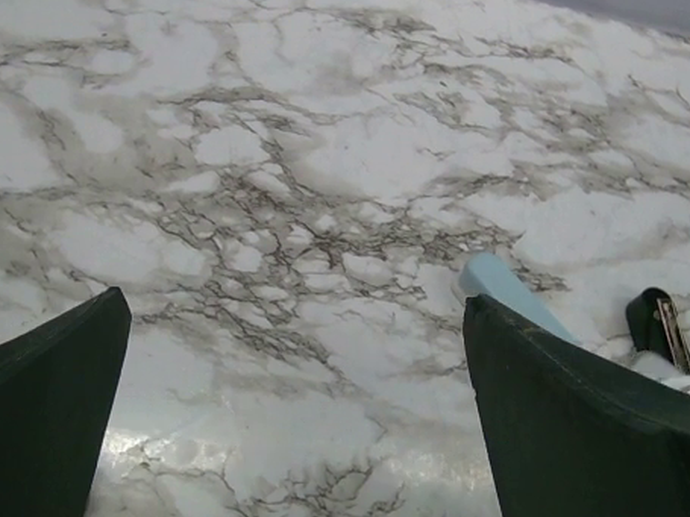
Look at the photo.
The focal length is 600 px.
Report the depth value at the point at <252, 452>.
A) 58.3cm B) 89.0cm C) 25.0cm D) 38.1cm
D
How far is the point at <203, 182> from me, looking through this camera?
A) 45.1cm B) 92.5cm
A
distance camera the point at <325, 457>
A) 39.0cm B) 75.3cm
A
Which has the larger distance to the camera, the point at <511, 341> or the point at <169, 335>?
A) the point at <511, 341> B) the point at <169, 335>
B
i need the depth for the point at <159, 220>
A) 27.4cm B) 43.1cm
B
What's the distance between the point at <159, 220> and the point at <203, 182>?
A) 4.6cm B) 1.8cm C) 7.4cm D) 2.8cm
A
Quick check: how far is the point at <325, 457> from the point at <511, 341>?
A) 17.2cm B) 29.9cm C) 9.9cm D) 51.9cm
B
